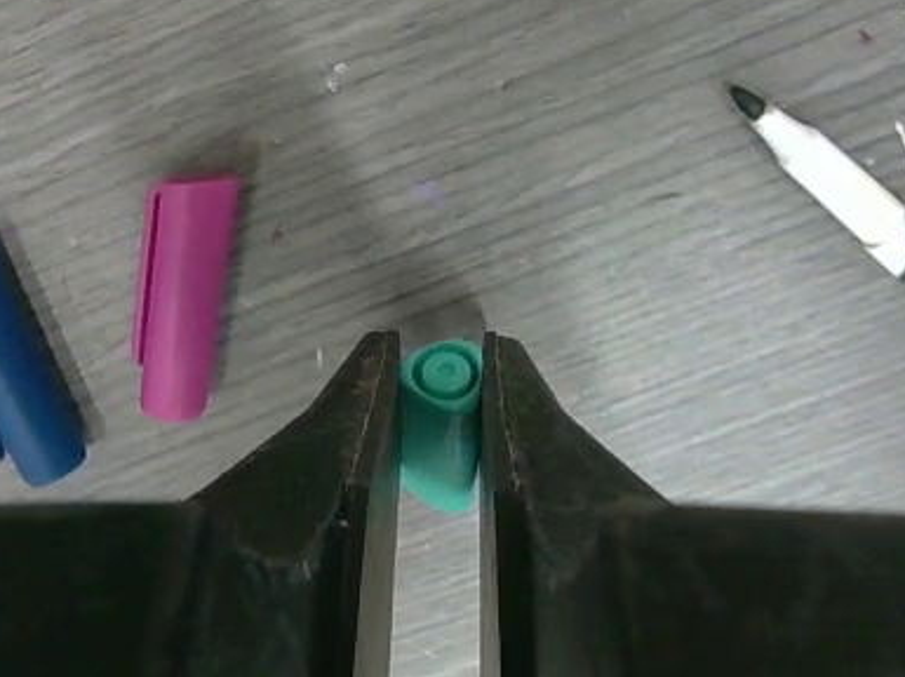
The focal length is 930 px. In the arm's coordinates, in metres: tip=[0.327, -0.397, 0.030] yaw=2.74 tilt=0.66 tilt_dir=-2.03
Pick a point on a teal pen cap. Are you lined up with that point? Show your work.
Teal pen cap: at (440, 374)
Going straight down, the gripper lands at: (431, 354)
Offset right in the image ~ 0.001 m
Offset up in the image ~ 0.003 m
Image right, in the arm's axes = (cos(yaw), sin(yaw)) = (cos(2.74), sin(2.74)) = (-0.920, 0.391)
Image up, in the arm's axes = (-sin(yaw), cos(yaw)) = (-0.391, -0.920)
Move = offset right * image right + offset up * image up = 0.001 * (-0.920, 0.391) + 0.003 * (-0.391, -0.920) = (-0.002, -0.002) m
Target = tip + move = (0.327, -0.397) + (-0.002, -0.002) = (0.325, -0.399) m
Length of the move = sqrt((-0.002)**2 + (-0.002)**2) = 0.003 m
Lined up (within 0.02 m)? 0.003 < 0.02, so yes
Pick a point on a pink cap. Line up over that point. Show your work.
Pink cap: at (191, 212)
Going straight down, the gripper lands at: (431, 354)
Offset right in the image ~ -0.037 m
Offset up in the image ~ 0.023 m
Image right, in the arm's axes = (cos(yaw), sin(yaw)) = (cos(2.74), sin(2.74)) = (-0.920, 0.391)
Image up, in the arm's axes = (-sin(yaw), cos(yaw)) = (-0.391, -0.920)
Move = offset right * image right + offset up * image up = -0.037 * (-0.920, 0.391) + 0.023 * (-0.391, -0.920) = (0.025, -0.036) m
Target = tip + move = (0.327, -0.397) + (0.025, -0.036) = (0.352, -0.433) m
Length of the move = sqrt(0.025**2 + (-0.036)**2) = 0.044 m
Lined up before moving (within 0.02 m)? 0.044 >= 0.02, so no
